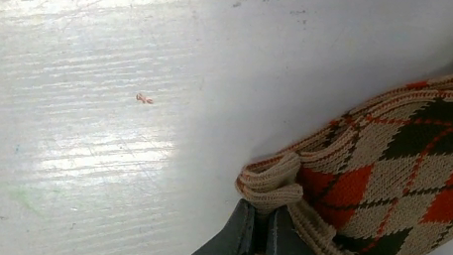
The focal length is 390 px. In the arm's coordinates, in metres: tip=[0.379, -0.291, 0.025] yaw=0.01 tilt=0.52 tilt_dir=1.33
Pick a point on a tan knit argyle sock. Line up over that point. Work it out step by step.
Tan knit argyle sock: at (436, 156)
Spot straight below the gripper: (263, 194)
Error right in the image ≈ 0.066 m
Error up in the image ≈ 0.018 m
Image right, in the arm's axes = (cos(yaw), sin(yaw)) = (cos(0.01), sin(0.01)) = (1.000, 0.010)
Image up, in the arm's axes = (-sin(yaw), cos(yaw)) = (-0.010, 1.000)
Move = error right * image right + error up * image up = 0.066 * (1.000, 0.010) + 0.018 * (-0.010, 1.000) = (0.066, 0.019) m
Target = tip + move = (0.379, -0.291) + (0.066, 0.019) = (0.445, -0.272) m
Distance to move = sqrt(0.066^2 + 0.019^2) = 0.069 m
Lined up before the move (within 0.02 m)? 0.069 >= 0.02, so no
